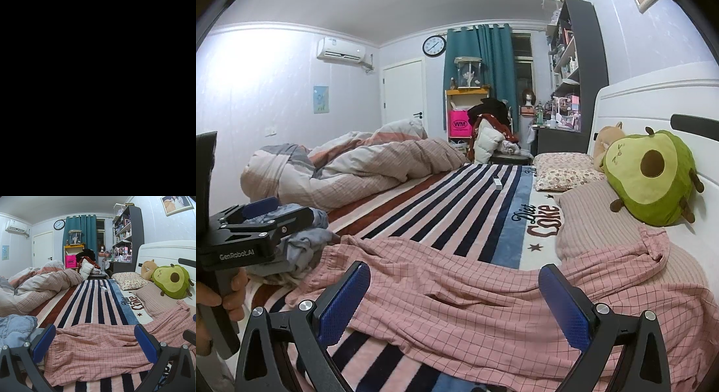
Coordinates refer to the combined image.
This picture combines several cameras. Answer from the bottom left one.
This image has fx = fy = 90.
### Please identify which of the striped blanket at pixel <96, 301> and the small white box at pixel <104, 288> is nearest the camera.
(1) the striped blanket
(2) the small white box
(1) the striped blanket

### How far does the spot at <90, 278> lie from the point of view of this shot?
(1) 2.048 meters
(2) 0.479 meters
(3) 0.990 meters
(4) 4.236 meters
(1) 2.048 meters

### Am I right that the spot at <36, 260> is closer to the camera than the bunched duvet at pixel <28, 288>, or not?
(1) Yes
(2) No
(2) No

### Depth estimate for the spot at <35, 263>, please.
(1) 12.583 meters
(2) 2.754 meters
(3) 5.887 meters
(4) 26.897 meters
(2) 2.754 meters

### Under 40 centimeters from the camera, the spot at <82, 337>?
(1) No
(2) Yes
(2) Yes

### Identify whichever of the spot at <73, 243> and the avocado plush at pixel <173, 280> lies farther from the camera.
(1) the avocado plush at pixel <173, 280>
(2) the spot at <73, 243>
(2) the spot at <73, 243>

